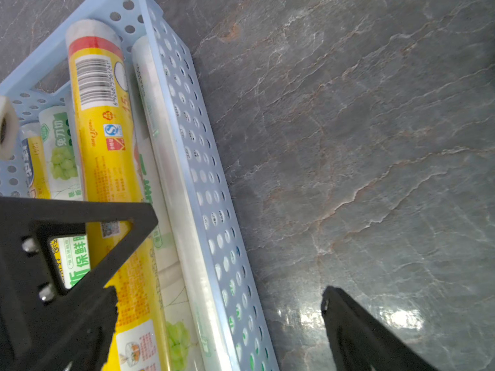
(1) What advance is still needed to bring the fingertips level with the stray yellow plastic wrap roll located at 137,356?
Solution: 0.008 m.
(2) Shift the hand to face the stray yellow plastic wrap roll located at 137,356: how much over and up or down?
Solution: Left: 0.045 m, then down: 0.053 m.
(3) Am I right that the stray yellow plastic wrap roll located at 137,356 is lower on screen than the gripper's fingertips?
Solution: Yes.
